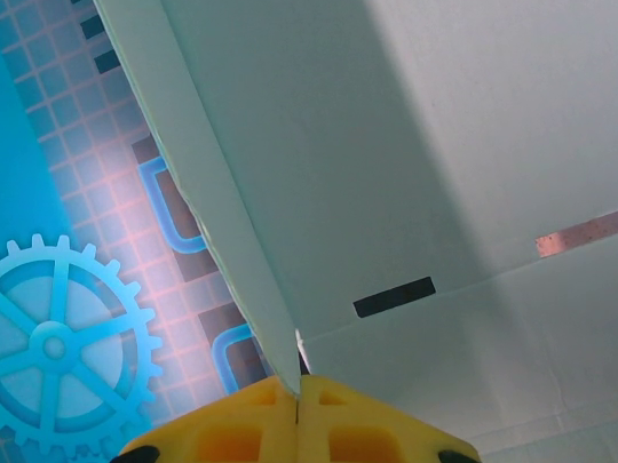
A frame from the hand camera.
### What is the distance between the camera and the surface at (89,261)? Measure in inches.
21 in

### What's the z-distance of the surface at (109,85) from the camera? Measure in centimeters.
51 cm

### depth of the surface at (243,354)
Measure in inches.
21 in

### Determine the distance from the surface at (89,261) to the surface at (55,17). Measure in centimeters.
29 cm

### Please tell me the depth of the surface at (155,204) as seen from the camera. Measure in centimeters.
52 cm

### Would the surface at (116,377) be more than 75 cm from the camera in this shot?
No

